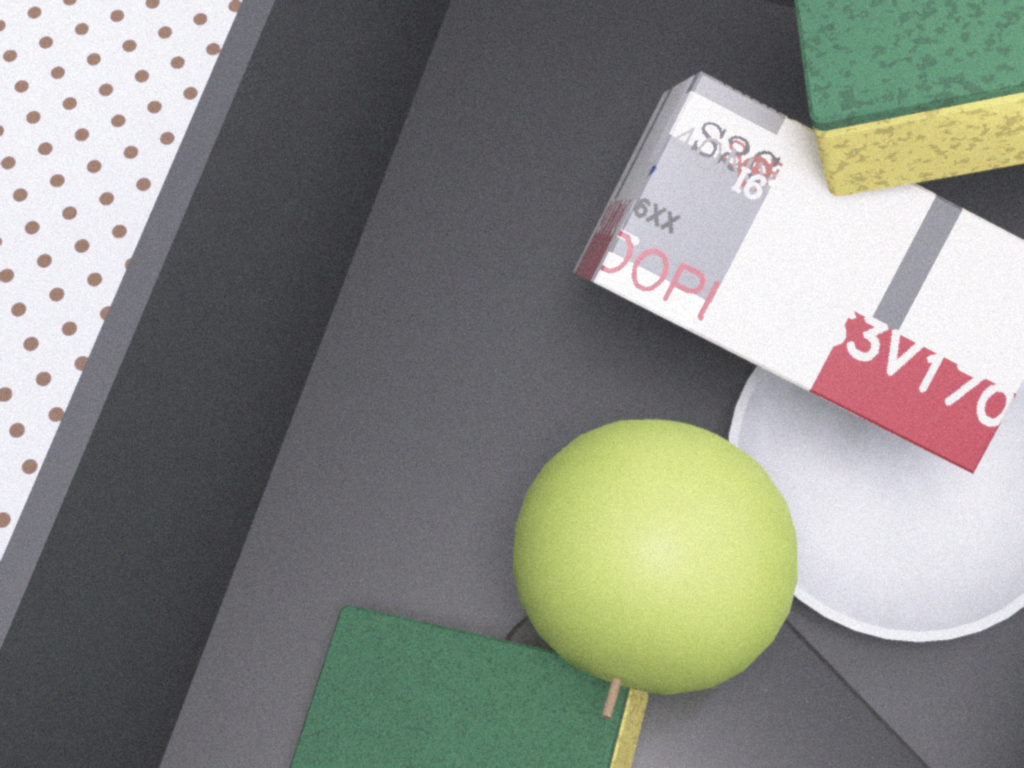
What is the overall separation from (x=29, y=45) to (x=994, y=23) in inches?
14.06

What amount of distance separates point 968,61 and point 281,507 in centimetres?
26.0

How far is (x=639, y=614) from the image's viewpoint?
37.3cm

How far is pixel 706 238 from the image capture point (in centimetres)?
40.3

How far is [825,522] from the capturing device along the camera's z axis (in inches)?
19.24

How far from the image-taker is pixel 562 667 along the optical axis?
42.9cm

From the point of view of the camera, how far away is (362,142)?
489 mm

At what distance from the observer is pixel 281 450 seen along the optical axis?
502mm

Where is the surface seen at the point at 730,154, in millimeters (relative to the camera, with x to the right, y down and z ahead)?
(59, -62, 401)

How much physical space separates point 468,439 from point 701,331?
122 mm

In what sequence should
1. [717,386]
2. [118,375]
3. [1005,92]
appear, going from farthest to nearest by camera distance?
[717,386]
[1005,92]
[118,375]

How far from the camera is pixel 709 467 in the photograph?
382 millimetres

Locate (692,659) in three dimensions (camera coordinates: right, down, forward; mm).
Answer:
(46, 70, 379)

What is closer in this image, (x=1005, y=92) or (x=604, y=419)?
(x=1005, y=92)

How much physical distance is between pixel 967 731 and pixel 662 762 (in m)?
0.098

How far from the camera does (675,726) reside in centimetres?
46.4

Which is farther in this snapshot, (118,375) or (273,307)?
(273,307)
